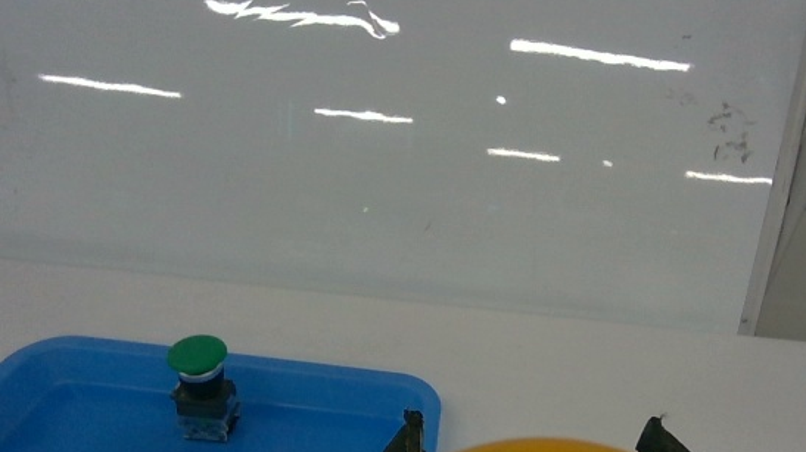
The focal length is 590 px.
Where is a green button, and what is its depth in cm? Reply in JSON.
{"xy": [195, 355], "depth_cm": 39.9}
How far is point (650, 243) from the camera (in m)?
0.633
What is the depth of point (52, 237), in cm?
61.6
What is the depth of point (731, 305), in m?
0.657
